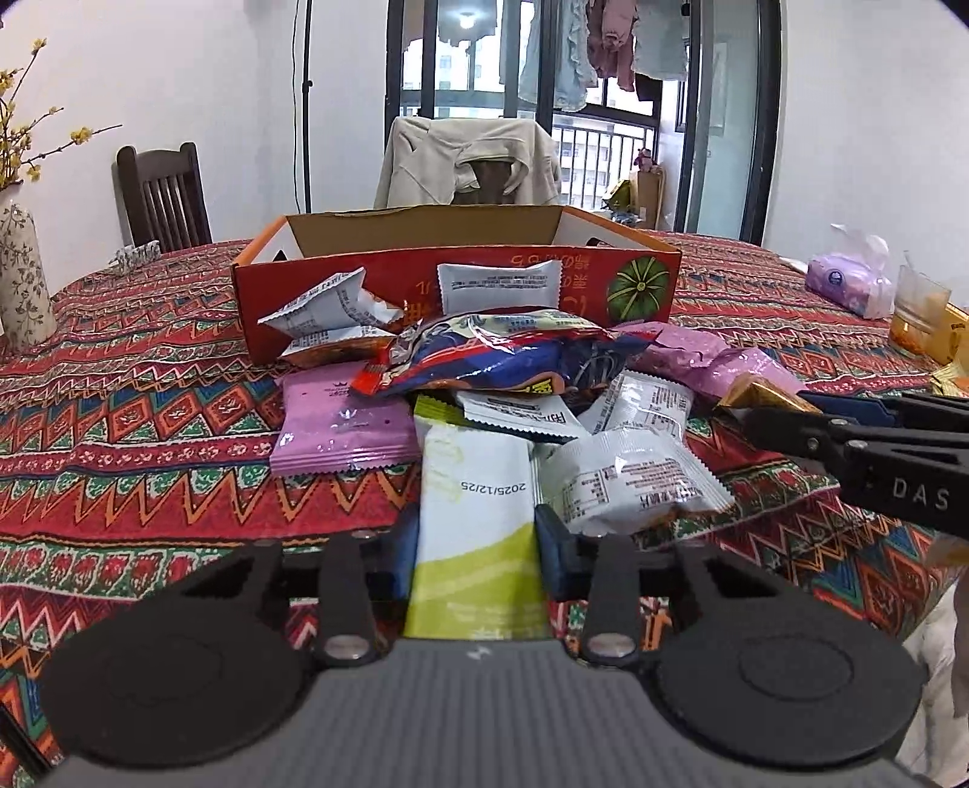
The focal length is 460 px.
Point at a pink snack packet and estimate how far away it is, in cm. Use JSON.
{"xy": [334, 428], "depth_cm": 19.9}
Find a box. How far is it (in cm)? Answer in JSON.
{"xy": [621, 272], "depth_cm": 31.5}
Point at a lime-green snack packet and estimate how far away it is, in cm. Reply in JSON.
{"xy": [476, 587], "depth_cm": 11.4}
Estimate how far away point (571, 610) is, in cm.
13.9
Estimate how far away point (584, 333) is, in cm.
22.2
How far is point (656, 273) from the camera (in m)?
0.323
